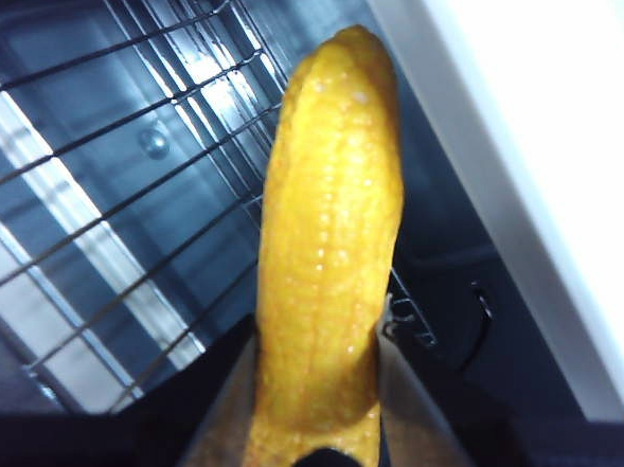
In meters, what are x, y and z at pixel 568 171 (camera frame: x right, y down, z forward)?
(0.052, -0.013, 0.097)

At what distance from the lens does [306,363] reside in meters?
0.11

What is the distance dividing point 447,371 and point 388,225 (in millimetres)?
35

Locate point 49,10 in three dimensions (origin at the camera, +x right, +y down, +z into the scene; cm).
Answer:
(-11.6, -9.9, 21.3)

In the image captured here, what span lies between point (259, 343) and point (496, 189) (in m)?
0.07

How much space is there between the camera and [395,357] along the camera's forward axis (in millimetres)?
109

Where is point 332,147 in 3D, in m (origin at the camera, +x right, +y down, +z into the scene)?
(0.004, -0.019, 0.105)

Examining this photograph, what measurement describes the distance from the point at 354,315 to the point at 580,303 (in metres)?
0.05

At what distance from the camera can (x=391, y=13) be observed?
0.09 metres

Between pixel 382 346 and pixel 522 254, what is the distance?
4.0 centimetres

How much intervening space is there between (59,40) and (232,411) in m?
0.19

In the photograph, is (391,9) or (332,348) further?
(332,348)

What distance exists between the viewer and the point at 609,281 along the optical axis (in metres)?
0.10

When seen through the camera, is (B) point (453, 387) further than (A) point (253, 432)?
No

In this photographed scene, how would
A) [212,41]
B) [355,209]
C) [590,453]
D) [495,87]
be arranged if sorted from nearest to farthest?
1. [590,453]
2. [495,87]
3. [355,209]
4. [212,41]

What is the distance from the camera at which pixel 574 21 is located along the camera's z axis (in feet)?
0.36

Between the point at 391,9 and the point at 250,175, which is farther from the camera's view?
the point at 250,175

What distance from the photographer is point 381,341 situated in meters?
0.12

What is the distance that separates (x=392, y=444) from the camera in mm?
111

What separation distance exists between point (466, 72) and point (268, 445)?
0.320 ft

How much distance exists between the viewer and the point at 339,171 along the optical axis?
10.6 cm

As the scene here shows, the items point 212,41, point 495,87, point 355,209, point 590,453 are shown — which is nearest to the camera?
point 590,453

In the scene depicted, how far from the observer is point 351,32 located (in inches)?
4.56
